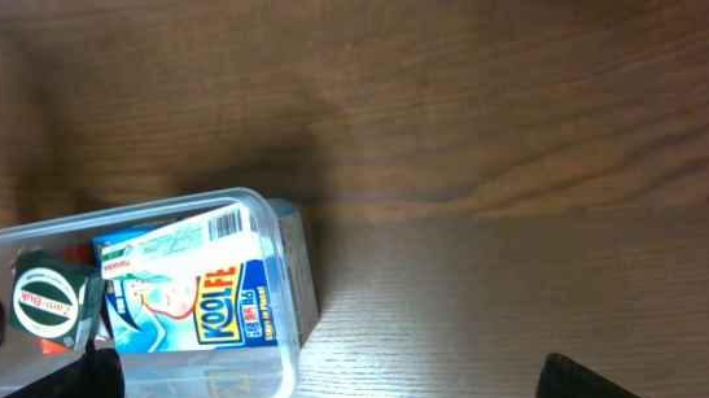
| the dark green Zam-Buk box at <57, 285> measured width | 66 millimetres. |
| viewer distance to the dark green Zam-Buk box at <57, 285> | 320 millimetres. |
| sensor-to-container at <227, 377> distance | 316 millimetres. |
